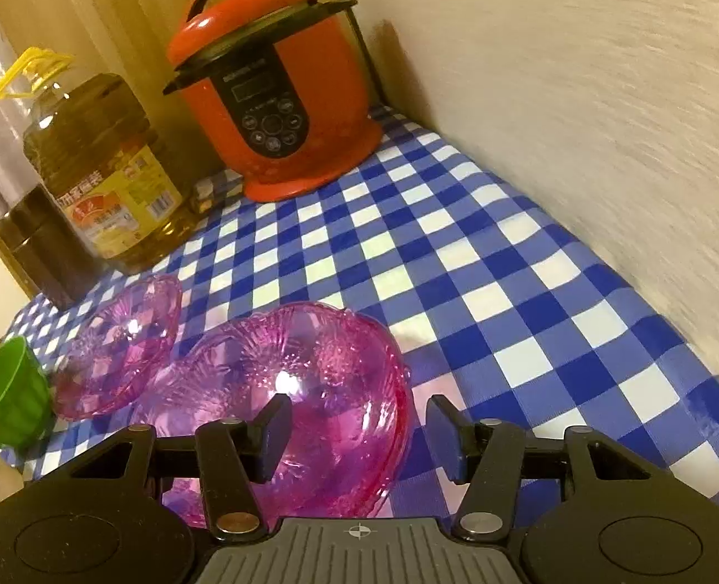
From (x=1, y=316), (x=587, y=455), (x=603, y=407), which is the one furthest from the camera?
(x=1, y=316)

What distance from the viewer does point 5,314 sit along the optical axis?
45.90 inches

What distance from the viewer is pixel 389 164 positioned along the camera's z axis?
0.46 meters

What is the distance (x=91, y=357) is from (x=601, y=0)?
1.801ft

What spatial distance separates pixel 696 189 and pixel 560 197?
144 mm

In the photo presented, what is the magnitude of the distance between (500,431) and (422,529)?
0.130ft

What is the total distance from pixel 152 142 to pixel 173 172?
0.174ft

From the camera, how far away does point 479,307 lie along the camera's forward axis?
0.27 meters

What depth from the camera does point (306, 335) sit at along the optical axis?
0.21 metres

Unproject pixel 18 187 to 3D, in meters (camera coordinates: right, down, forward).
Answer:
(-1.348, -0.427, 1.193)

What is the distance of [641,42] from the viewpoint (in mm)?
132

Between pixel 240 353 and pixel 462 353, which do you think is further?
pixel 462 353

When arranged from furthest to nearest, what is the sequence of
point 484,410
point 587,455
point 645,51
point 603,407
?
point 484,410, point 603,407, point 645,51, point 587,455

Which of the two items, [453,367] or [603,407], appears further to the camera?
[453,367]

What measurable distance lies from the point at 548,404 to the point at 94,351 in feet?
1.52

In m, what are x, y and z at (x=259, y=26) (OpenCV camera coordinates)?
(-0.101, -0.273, 0.354)

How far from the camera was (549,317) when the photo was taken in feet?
0.78

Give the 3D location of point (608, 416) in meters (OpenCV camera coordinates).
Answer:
(0.128, 0.063, 0.179)

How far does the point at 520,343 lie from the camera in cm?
23.4

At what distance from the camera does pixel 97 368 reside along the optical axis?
15.23 inches

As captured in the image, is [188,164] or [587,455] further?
[188,164]

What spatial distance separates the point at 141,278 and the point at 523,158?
18.91 inches

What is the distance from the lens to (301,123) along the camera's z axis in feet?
1.36
